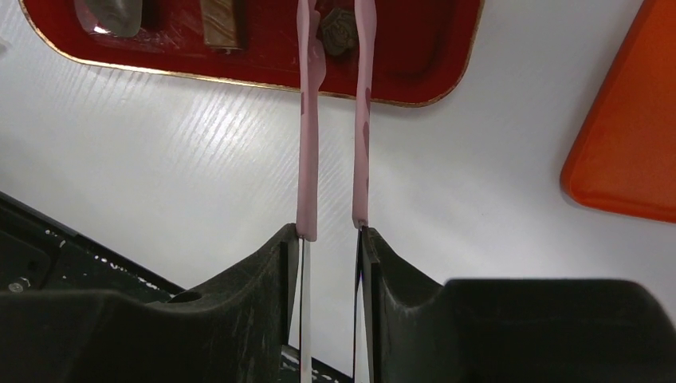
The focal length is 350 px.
1. What's the sideways correction so the jaws line up with the tray @ [426, 31], in millimeters? Answer in JSON. Use signs: + is left.
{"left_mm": -53}
2. Sideways move to line up with the chocolate @ [217, 21], please. [millimeters] Answer in JSON. Count left as positive.
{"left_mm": 63}
3. If the hand keeps moving straight where it points, how far until the fingertips are level with the tray @ [426, 31], in millimeters? Answer in JSON.
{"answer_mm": 120}
